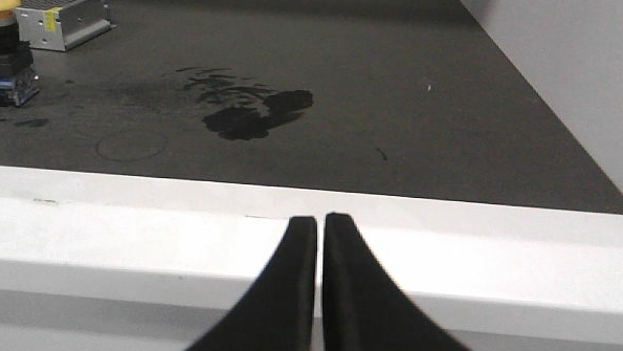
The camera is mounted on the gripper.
Question: The dark stain at pixel 35,124: left or right of the hand?
Answer: left

Question: what is distance of the dark stain at pixel 35,124 to the camera
Spell it out.
Answer: thirty-seven centimetres

